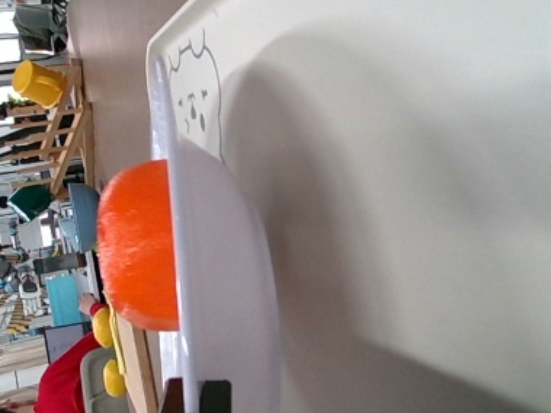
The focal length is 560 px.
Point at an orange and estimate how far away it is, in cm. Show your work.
Pixel: (135, 221)
Opposite edges: (130, 168), (141, 327)
Span in pixels = sqrt((141 - 130)^2 + (327 - 168)^2) = 159 px
True span ≈ 6.4 cm
Distance from the camera = focal length * true span / span in pixels = 560 * 6.4 / 159 = 22.5 cm
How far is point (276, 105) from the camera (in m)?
0.228
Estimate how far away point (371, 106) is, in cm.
16.6
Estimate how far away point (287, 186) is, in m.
0.233
